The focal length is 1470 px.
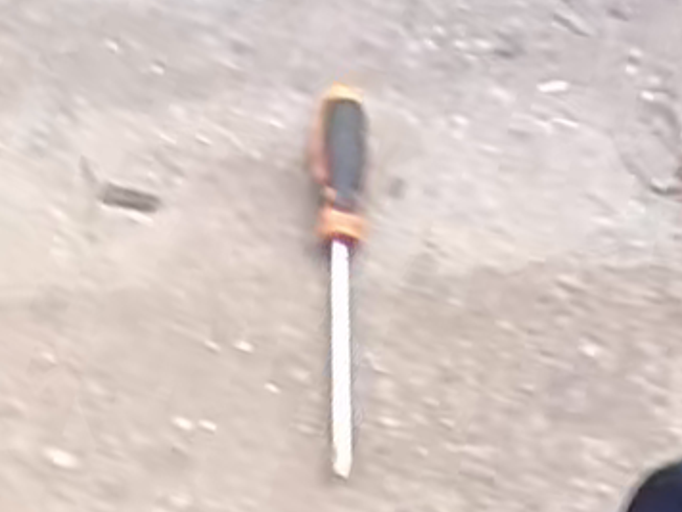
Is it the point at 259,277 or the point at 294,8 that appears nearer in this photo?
the point at 259,277

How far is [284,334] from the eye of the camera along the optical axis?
85.9 cm

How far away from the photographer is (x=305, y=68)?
3.193ft

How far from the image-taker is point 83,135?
94.9 centimetres

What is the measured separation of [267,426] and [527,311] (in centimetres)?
17.0

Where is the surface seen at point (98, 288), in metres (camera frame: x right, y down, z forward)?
(-0.146, 0.020, 0.885)

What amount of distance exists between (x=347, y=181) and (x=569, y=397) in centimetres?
18.9

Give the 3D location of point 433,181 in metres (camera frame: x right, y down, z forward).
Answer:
(0.058, -0.047, 0.922)

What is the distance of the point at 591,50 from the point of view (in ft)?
3.199

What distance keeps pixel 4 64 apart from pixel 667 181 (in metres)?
0.442

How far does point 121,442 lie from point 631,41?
429mm

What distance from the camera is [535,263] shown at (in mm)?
885

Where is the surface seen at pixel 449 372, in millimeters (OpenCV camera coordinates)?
(63, 68, 852)

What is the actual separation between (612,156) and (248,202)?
233mm

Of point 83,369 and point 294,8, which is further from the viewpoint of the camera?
point 294,8

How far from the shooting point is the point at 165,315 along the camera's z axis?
34.37 inches

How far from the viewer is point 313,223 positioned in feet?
2.957

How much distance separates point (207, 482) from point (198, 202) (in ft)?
0.635

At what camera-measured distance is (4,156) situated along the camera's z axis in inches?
37.08

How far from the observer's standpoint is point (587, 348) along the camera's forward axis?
855 mm

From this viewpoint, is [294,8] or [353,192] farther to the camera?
[294,8]
